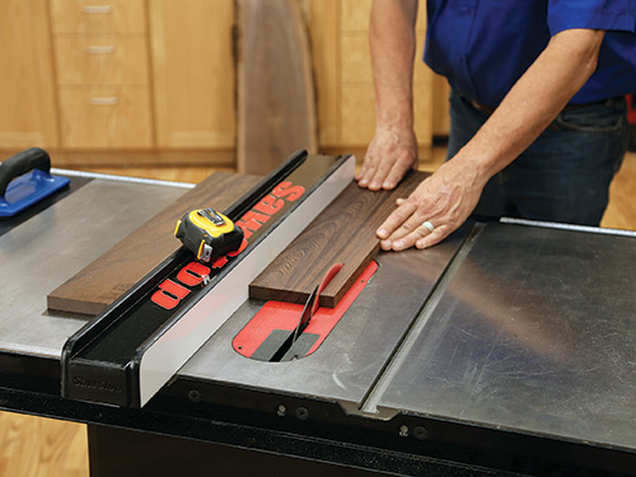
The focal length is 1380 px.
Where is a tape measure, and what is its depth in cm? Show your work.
Location: (207, 234)
Edges: (177, 225), (241, 242)
Apparent span = √((241 − 177)² + (242 − 225)²) = 66 px
Physical span ≈ 8.8 cm
Depth = focal length × physical span / apparent span = 1380 × 8.8 / 66 = 184.0 cm
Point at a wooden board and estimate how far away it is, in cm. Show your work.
Location: (141, 248)
Edges: (55, 309), (256, 177)
Apparent span = √((256 − 55)² + (309 − 177)²) = 240 px
Physical span ≈ 33.5 cm
Depth = focal length × physical span / apparent span = 1380 × 33.5 / 240 = 192.6 cm
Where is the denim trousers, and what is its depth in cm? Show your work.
Location: (552, 163)
Edges: (448, 158), (622, 159)
Apparent span = √((622 − 448)² + (159 − 158)²) = 174 px
Physical span ≈ 29.8 cm
Depth = focal length × physical span / apparent span = 1380 × 29.8 / 174 = 236.3 cm
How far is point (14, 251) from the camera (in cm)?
196.8
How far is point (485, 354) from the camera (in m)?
1.723
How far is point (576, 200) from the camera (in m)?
2.360
